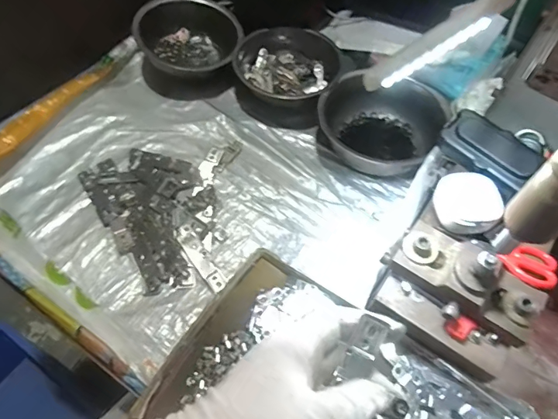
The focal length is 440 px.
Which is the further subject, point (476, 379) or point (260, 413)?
point (476, 379)

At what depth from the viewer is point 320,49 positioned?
0.642 meters

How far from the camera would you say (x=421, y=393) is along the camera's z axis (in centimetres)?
36.2

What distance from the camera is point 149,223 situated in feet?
1.653

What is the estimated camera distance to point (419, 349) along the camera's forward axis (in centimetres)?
37.9

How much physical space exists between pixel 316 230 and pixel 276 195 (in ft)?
0.221

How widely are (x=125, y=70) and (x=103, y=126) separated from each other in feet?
0.339

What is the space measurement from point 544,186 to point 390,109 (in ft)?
1.271

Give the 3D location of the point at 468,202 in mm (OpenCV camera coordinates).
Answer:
(171, -7, 398)

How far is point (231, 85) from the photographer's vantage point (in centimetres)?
62.5

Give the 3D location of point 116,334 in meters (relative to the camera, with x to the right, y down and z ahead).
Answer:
(-0.163, 0.126, 0.442)

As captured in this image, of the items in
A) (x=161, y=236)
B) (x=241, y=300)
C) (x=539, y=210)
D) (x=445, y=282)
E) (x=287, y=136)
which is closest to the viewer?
(x=539, y=210)

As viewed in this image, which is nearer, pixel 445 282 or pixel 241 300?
pixel 445 282

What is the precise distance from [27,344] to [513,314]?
97.0 cm

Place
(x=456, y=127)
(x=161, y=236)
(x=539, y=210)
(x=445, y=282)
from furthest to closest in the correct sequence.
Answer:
(x=161, y=236) → (x=456, y=127) → (x=445, y=282) → (x=539, y=210)

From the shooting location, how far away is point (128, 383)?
1.358 feet

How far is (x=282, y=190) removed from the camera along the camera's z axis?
1.800 feet

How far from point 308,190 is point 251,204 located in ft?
0.239

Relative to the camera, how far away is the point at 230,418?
228 mm

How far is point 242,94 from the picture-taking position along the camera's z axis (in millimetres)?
616

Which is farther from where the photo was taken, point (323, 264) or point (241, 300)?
point (323, 264)

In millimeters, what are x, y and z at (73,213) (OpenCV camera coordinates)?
(-241, 5, 516)

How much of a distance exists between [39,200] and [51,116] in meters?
0.121
